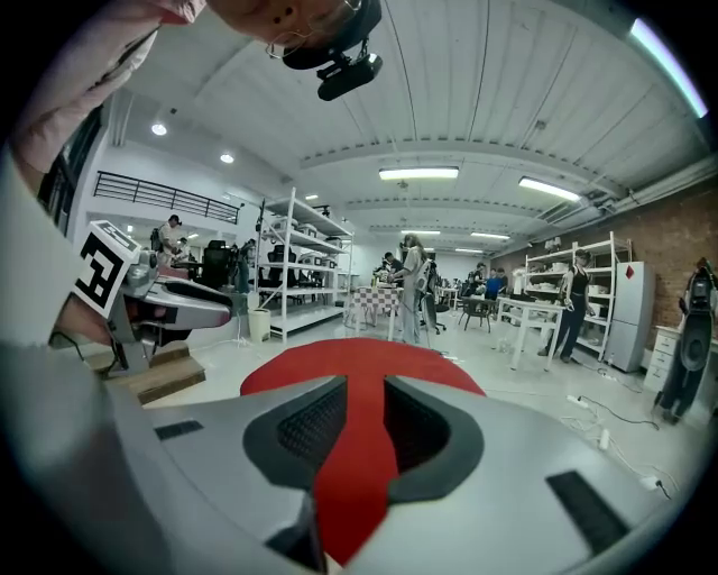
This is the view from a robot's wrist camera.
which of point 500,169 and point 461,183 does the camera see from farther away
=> Point 461,183.
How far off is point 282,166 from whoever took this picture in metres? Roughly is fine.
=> 2.3 m.
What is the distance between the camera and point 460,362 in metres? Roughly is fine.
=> 1.8 m.
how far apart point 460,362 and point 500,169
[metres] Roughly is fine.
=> 3.1 m.
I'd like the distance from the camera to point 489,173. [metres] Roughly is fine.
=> 2.2 m.
